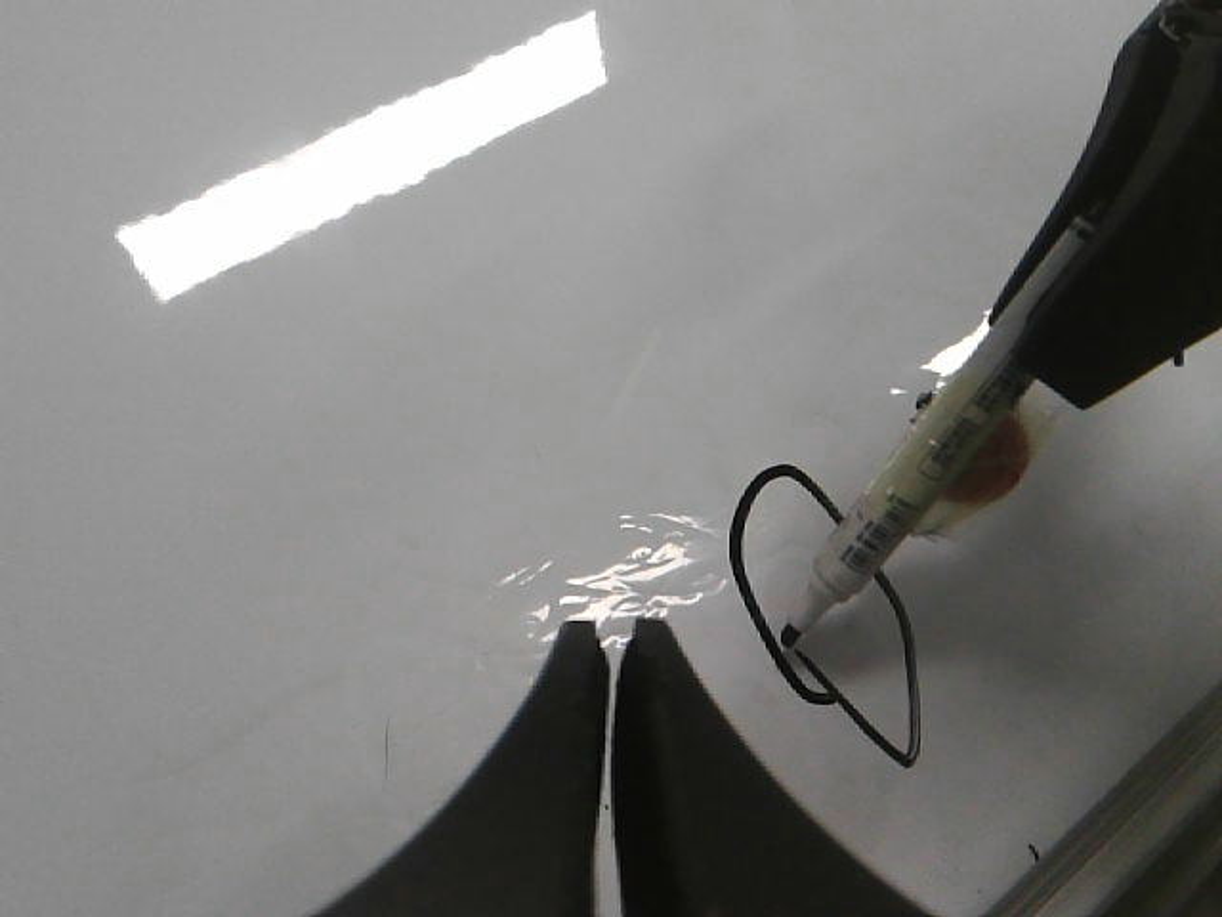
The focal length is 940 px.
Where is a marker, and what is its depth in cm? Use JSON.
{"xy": [986, 386], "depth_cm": 21.5}
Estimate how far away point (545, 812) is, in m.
0.07
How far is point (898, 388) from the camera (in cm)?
30.0
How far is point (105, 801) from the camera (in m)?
0.23
